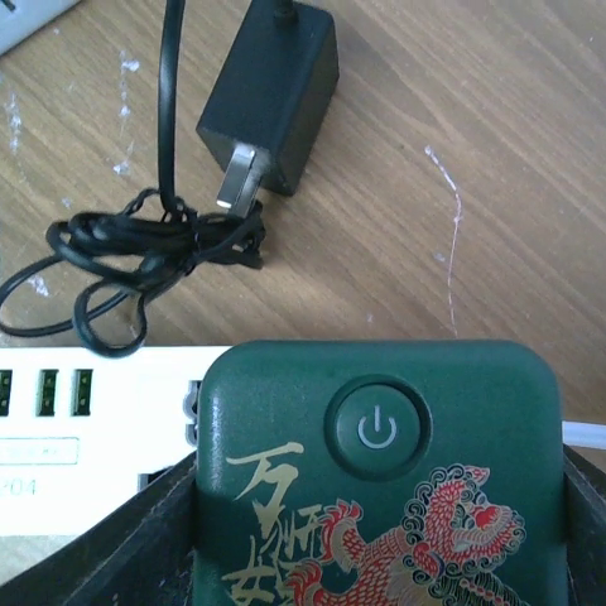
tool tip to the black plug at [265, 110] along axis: 7.3 cm
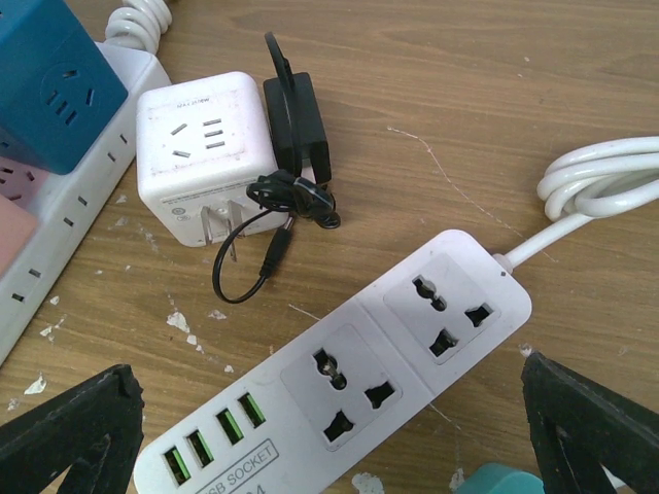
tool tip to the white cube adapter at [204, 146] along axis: 9.5 cm
